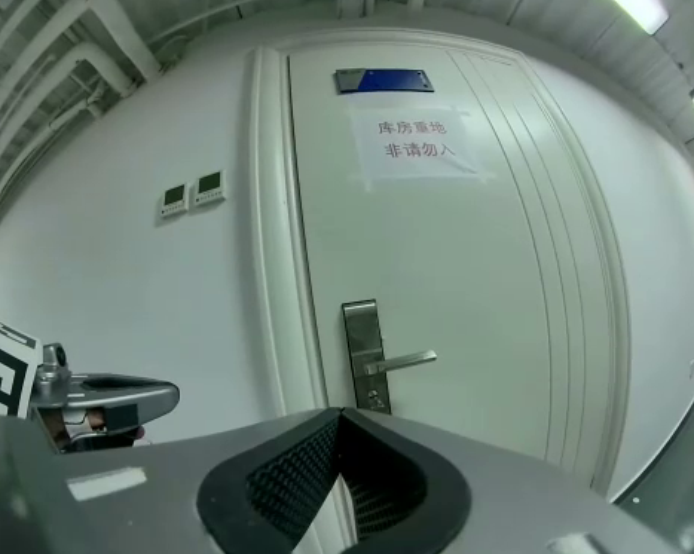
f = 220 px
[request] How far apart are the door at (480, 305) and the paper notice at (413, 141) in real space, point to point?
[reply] approx. 42.2cm
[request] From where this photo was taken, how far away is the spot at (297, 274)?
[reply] approx. 45.9cm
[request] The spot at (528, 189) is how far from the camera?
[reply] approx. 49.9cm
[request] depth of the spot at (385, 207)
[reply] approx. 48.3cm
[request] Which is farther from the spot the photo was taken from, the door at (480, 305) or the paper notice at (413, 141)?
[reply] the paper notice
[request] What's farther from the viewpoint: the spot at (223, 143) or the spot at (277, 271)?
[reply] the spot at (223, 143)
